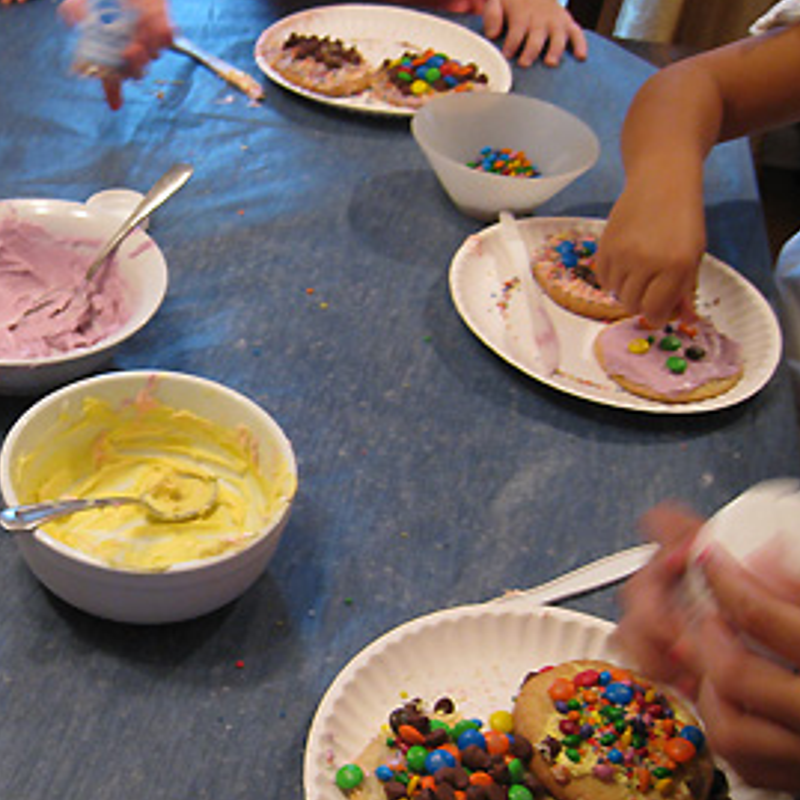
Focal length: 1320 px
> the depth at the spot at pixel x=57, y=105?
The range from the camera to the spot at pixel x=57, y=105 is 108.6 centimeters.
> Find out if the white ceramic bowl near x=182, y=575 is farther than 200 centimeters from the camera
No.
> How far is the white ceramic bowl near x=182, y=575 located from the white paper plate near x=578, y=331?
Measured point to point, the white ceramic bowl near x=182, y=575 and the white paper plate near x=578, y=331 are 38.3 centimeters apart.
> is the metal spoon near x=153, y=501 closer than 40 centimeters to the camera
No.
